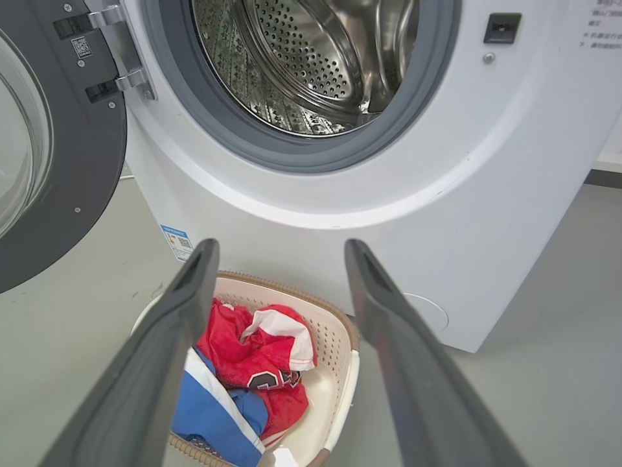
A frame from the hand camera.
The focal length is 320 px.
[request] Could you estimate how far the drum located at (310, 58) is from the camera? Roughly is fine.
[reply] 68 centimetres
[request] Which of the spot at (195, 87) or the spot at (324, 368) is the shorter distance from the camera?
[reply] the spot at (195, 87)
[request] Now determine: the spot at (161, 416) or the spot at (607, 106), which is farther from the camera?
[reply] the spot at (607, 106)
[request] i need the depth for the spot at (300, 228)
Roughly is fine.
[reply] 47 centimetres
